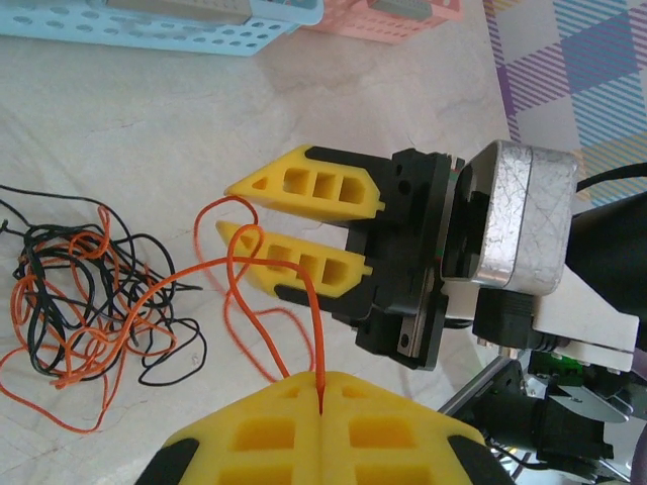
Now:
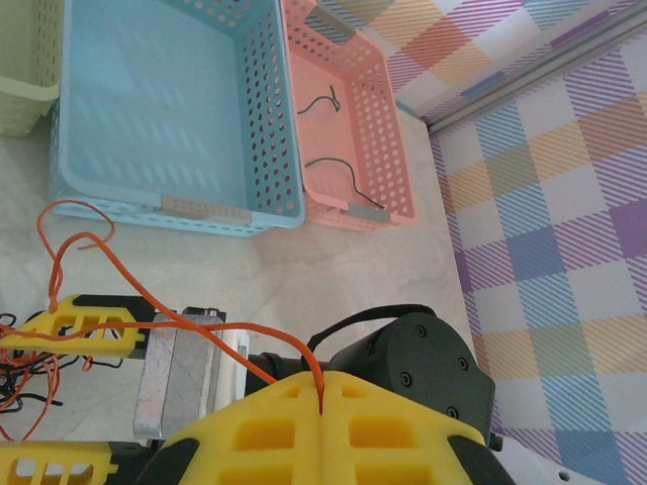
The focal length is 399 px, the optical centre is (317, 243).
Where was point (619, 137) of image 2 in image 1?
out of view
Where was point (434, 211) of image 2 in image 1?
[472, 14]
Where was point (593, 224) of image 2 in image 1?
out of view
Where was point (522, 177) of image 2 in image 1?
out of view
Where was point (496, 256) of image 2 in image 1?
[547, 65]
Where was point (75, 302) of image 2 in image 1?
moved
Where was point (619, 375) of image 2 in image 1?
out of view
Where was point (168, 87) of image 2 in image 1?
out of view
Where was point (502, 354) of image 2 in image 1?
hidden
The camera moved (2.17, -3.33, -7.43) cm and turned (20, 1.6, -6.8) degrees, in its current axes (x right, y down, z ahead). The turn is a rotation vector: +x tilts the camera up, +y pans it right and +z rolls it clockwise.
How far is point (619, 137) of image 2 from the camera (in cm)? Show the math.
Match in image 1: out of view, so can't triangulate
Depth: about 66.3 cm
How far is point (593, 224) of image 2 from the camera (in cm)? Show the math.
Match in image 1: out of view, so can't triangulate
Depth: about 67.6 cm
